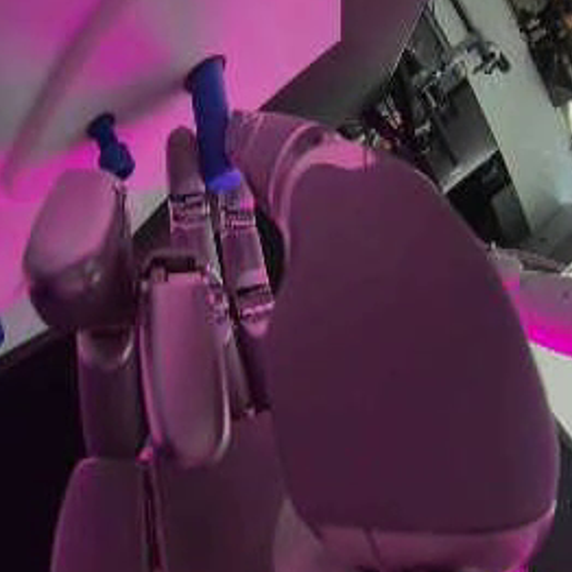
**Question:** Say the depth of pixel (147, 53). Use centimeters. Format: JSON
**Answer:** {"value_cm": 8.4}

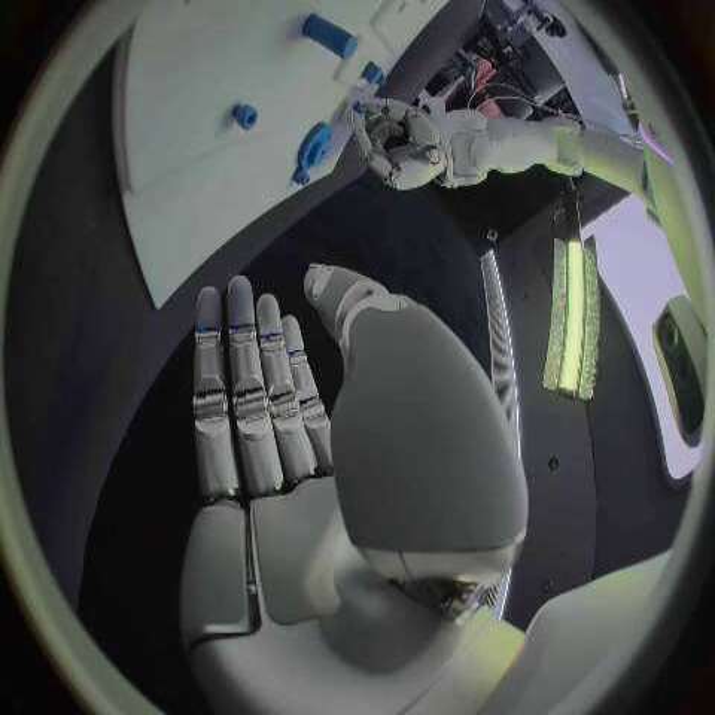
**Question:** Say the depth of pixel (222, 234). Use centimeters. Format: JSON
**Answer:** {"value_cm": 19.4}

